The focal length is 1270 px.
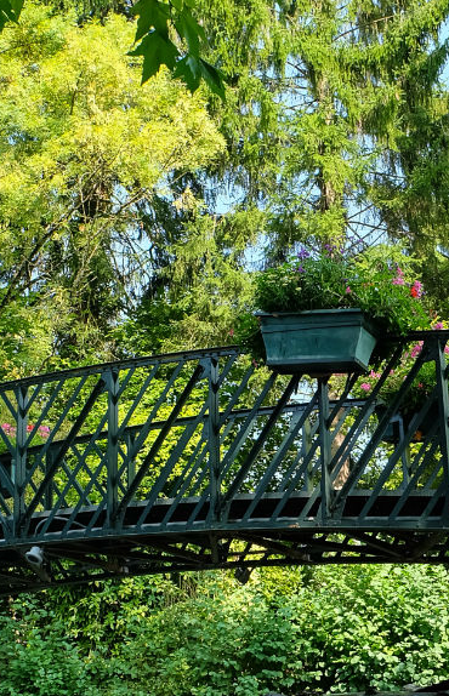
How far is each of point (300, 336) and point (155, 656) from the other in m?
7.34

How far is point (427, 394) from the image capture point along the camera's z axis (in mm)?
11089

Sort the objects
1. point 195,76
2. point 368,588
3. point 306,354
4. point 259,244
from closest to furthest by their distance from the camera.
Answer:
point 195,76, point 306,354, point 368,588, point 259,244

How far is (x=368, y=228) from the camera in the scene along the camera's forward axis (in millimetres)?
25515

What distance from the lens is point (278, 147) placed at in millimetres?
24677

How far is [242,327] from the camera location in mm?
10693

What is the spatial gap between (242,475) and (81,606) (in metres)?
7.58

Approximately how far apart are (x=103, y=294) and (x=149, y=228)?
1.60 meters

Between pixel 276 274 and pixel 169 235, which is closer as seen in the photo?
pixel 276 274

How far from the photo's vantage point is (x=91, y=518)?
39.3 ft

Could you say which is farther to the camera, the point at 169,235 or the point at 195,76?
the point at 169,235

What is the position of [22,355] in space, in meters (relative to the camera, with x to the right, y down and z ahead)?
(-3.50, 0.13, 22.04)

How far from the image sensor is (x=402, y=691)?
11639 mm

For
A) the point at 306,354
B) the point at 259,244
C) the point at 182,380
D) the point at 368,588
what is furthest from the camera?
the point at 259,244

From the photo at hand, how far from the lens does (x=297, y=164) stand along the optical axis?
24.8 meters

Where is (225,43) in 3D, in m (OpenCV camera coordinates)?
(-0.02, -5.61, 24.45)

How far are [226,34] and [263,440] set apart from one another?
606 inches

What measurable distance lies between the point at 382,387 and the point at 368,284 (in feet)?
7.45

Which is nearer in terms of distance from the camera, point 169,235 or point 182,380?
point 182,380

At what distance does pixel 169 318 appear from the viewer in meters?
24.3

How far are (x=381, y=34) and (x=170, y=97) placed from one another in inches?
207

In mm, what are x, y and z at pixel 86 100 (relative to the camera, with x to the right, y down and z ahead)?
(-2376, -4223, 22285)

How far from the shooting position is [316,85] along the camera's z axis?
25.4 meters
